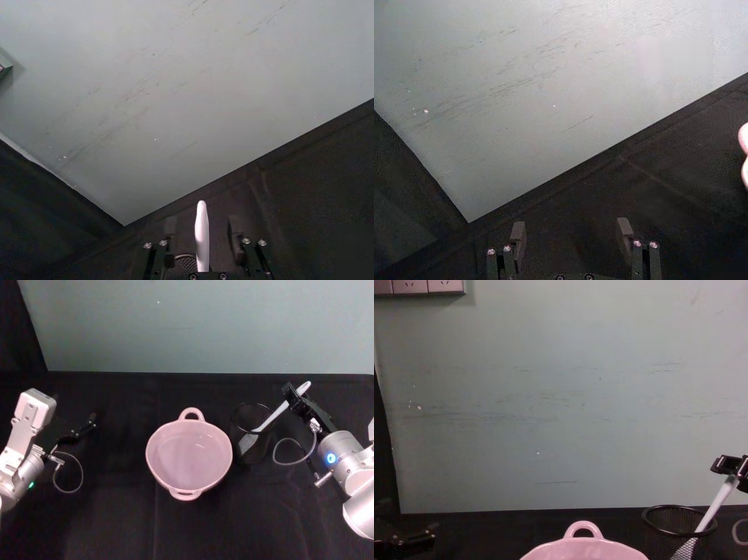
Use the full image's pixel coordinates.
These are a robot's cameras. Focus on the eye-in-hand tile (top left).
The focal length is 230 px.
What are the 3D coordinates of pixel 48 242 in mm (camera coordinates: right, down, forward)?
(-514, 382, 850)

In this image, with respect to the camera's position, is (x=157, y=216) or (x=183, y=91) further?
(x=183, y=91)

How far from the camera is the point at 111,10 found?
591 mm

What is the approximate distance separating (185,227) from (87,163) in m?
0.57

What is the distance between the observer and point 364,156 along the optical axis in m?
0.31

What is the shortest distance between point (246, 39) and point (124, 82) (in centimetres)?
36.8

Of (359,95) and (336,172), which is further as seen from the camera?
(359,95)

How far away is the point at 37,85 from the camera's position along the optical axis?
707 millimetres

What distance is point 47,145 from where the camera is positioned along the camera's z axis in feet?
2.71

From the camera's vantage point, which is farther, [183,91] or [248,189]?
[183,91]

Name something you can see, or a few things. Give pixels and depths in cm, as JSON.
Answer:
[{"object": "spoon", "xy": [201, 233], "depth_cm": 14.5}]

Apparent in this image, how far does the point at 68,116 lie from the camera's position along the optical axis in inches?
29.97

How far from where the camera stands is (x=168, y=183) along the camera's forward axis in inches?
35.18

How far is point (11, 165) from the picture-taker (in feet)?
2.61

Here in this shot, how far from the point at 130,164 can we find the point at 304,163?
0.63 meters

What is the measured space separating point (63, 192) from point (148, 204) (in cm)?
33.2

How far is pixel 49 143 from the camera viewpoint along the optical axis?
0.82 meters

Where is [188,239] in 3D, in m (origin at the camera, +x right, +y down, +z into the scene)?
(0.003, 0.173, 0.403)
